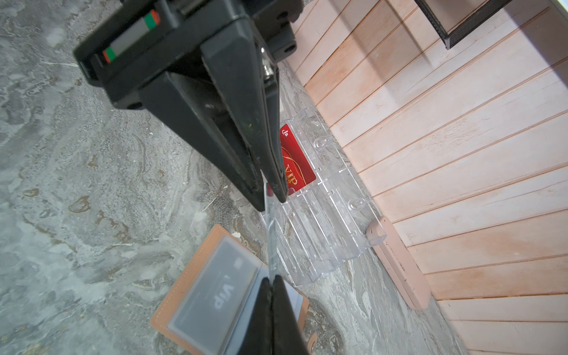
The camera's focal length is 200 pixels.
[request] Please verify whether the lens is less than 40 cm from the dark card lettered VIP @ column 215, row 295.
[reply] yes
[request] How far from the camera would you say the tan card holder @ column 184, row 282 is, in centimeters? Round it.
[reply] I'd say 20 cm.
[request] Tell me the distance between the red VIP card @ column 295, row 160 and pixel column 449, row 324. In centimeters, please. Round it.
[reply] ~53 cm
